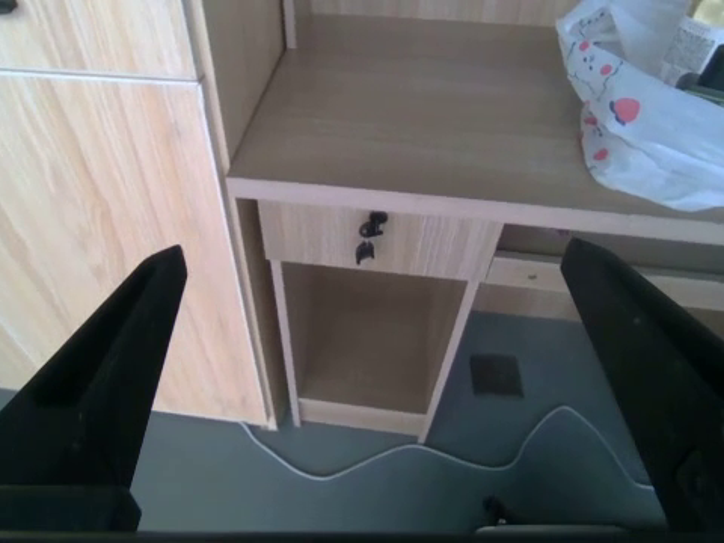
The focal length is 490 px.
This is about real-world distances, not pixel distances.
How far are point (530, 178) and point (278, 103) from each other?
33.6cm

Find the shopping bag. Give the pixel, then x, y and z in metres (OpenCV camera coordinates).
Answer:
[673, 122], at (0.312, -0.149, 0.525)

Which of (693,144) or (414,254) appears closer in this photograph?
(693,144)

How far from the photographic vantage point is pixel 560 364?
1221mm

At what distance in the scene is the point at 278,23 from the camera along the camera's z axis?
2.381 feet

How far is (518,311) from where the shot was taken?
1298 mm

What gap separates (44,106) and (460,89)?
523 mm

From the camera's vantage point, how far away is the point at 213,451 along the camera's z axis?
1.033m

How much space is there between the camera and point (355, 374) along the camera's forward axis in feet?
3.429

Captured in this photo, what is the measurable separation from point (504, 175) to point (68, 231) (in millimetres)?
558

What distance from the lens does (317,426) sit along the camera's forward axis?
1.086m

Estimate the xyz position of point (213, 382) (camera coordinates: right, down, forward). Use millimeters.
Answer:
(-273, 205, 891)

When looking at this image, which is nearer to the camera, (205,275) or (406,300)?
(205,275)

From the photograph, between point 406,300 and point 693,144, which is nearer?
point 693,144

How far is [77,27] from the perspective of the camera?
0.444 metres

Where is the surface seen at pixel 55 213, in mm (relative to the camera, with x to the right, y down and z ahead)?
(-395, -75, 612)

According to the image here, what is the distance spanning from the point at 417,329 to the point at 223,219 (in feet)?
2.058

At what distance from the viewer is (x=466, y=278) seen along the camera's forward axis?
0.668 meters
